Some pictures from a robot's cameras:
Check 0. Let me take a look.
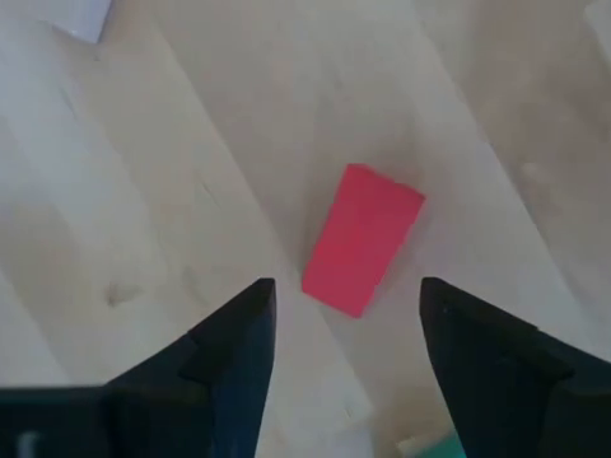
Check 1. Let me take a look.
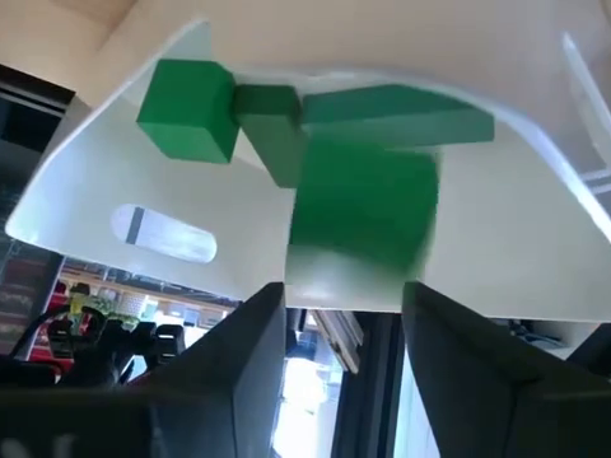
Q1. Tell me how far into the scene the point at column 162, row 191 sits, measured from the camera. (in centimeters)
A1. approx. 21.7 cm

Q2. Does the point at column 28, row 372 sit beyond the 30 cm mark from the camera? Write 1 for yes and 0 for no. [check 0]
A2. 0

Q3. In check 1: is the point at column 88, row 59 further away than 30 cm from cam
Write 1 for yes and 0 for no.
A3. 0

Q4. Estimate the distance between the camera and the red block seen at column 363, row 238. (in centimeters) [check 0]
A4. approx. 16.8 cm

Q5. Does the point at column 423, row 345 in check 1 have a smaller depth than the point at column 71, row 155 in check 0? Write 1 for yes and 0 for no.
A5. 1

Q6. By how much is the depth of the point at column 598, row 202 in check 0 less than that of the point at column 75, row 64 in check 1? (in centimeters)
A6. 4.0 cm

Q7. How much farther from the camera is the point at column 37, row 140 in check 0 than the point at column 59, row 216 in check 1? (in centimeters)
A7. 3.4 cm

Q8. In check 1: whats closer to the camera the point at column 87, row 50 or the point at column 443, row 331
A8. the point at column 443, row 331

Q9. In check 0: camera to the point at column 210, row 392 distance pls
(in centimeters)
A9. approx. 5.5 cm

